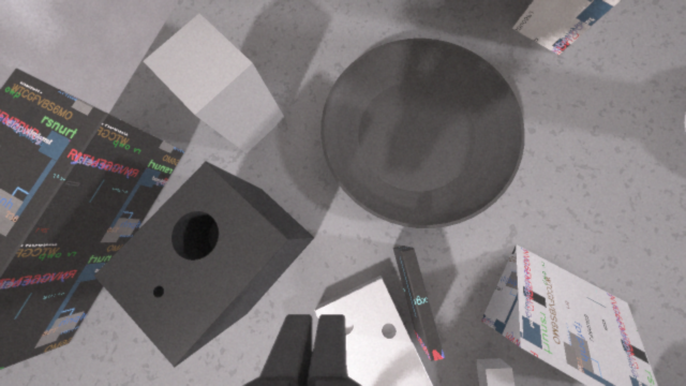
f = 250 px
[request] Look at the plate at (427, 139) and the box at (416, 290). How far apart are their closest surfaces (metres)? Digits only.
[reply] 0.012
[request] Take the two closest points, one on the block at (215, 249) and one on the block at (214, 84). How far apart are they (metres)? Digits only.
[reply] 0.031
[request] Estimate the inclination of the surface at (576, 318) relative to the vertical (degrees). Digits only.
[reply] 55
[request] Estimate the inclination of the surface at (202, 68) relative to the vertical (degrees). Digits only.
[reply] 90
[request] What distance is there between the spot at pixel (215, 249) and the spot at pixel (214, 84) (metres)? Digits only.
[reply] 0.087
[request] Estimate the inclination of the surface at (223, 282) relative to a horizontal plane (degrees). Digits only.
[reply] 0
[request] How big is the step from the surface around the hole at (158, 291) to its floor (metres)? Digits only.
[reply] 0.003
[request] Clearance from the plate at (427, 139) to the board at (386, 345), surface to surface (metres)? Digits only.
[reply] 0.036
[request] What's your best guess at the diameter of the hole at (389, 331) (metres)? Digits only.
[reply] 0.009
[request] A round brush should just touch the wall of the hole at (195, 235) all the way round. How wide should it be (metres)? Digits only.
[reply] 0.022
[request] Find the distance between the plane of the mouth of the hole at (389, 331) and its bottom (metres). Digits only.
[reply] 0.008
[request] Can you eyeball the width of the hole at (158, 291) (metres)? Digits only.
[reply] 0.005
